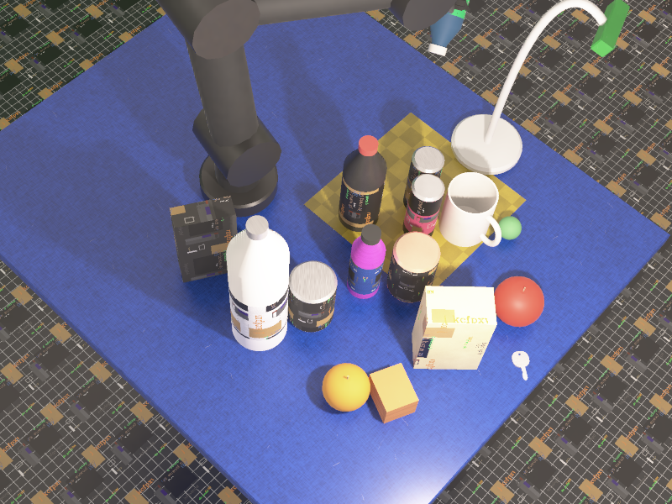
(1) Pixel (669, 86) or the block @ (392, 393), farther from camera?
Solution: pixel (669, 86)
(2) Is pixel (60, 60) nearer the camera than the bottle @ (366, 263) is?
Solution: no
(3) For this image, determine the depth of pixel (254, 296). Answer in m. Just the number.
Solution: 1.43
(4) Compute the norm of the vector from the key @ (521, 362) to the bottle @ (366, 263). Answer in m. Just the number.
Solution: 0.30
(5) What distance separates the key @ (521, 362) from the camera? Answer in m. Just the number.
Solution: 1.60
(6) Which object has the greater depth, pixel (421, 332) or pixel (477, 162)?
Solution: pixel (477, 162)
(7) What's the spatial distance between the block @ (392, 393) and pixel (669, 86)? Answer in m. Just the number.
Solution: 1.98
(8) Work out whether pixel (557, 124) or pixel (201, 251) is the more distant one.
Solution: pixel (557, 124)
